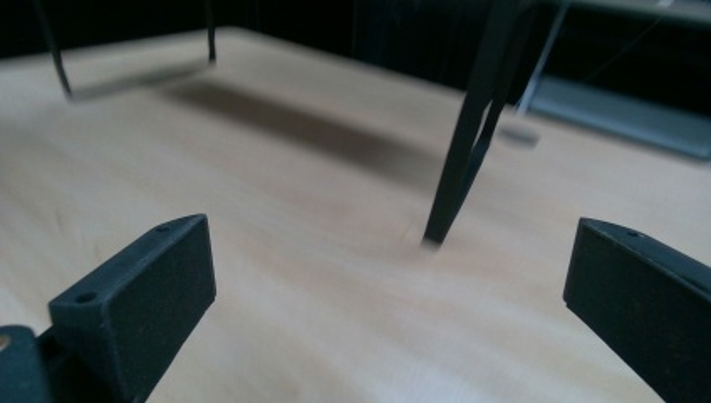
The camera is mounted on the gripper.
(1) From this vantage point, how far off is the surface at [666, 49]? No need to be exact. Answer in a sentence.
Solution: The surface at [666, 49] sits about 1.2 m away.
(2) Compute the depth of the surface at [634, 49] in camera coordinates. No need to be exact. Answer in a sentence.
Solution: It's 1.3 m away.
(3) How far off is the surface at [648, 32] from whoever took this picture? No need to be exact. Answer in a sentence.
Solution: It's about 1.2 m away.
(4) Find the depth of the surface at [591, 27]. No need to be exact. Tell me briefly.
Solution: 1.3 m or so.
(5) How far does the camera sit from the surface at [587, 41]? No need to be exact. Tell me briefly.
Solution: Roughly 1.3 m.
